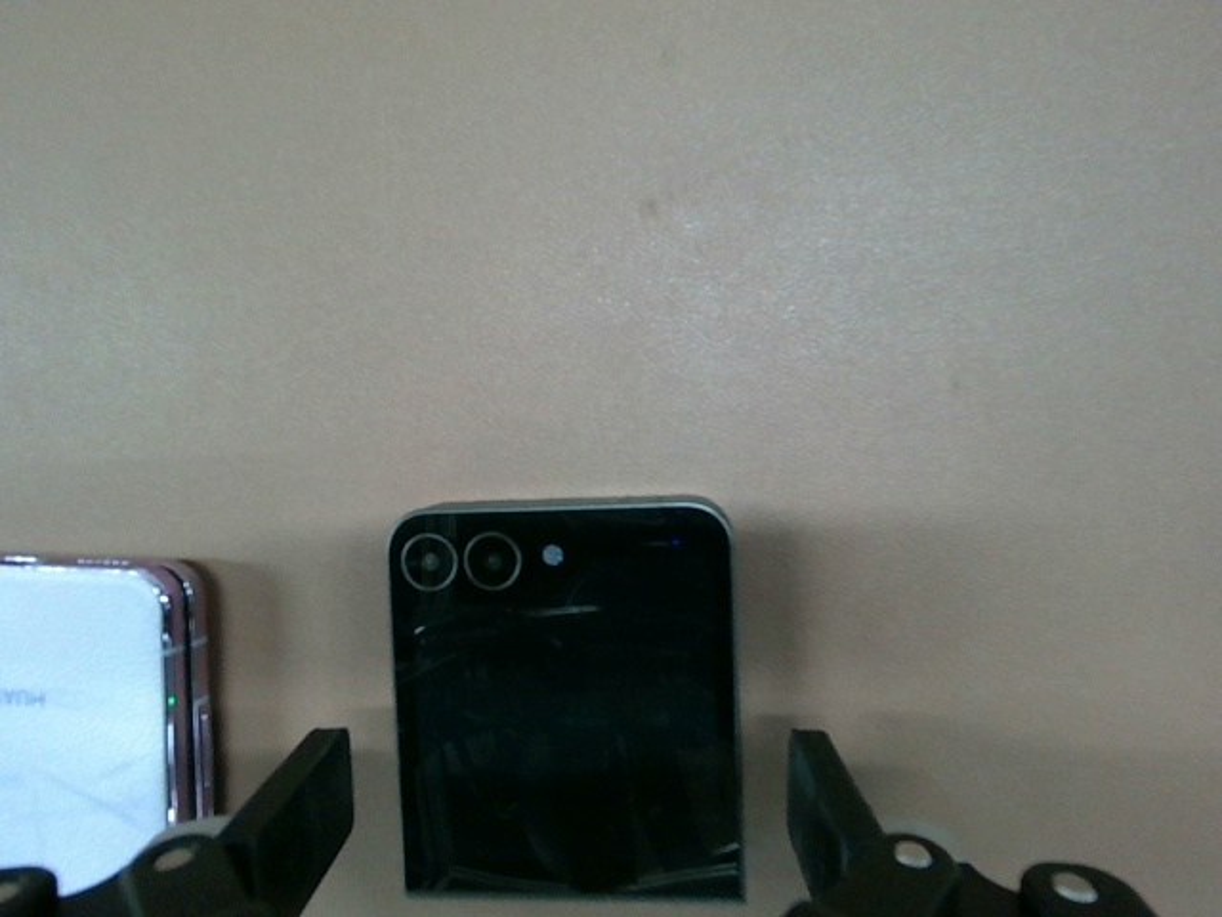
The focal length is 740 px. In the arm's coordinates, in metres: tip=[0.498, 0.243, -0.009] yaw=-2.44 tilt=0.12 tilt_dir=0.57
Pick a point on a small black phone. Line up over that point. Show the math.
Small black phone: pixel (568, 698)
Going straight down, the gripper lands at: (570, 746)
Gap right in the picture ≈ 0.002 m
Gap up in the picture ≈ 0.017 m
Picture right, in the arm's axes = (cos(yaw), sin(yaw)) = (cos(-2.44), sin(-2.44)) = (-0.764, -0.645)
Picture up, in the arm's axes = (-sin(yaw), cos(yaw)) = (0.645, -0.764)
Move = gap right × picture right + gap up × picture up = 0.002 × (-0.764, -0.645) + 0.017 × (0.645, -0.764) = (0.009, -0.014) m
Target = tip + move = (0.498, 0.243) + (0.009, -0.014) = (0.507, 0.229) m
Distance to move = √(0.009² + (-0.014)²) = 0.017 m
Lined up to begin with (within 0.02 m)? 0.017 < 0.02, so yes
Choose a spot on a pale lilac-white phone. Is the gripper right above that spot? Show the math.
Pale lilac-white phone: pixel (77, 713)
Going straight down, the gripper lands at: (570, 746)
Gap right in the picture ≈ -0.106 m
Gap up in the picture ≈ 0.011 m
Picture right, in the arm's axes = (cos(yaw), sin(yaw)) = (cos(-2.44), sin(-2.44)) = (-0.764, -0.645)
Picture up, in the arm's axes = (-sin(yaw), cos(yaw)) = (0.645, -0.764)
Move = gap right × picture right + gap up × picture up = -0.106 × (-0.764, -0.645) + 0.011 × (0.645, -0.764) = (0.088, 0.060) m
Target = tip + move = (0.498, 0.243) + (0.088, 0.060) = (0.586, 0.303) m
Distance to move = √(0.088² + 0.060²) = 0.107 m
Lined up (within 0.02 m)? 0.107 ≥ 0.02, so no
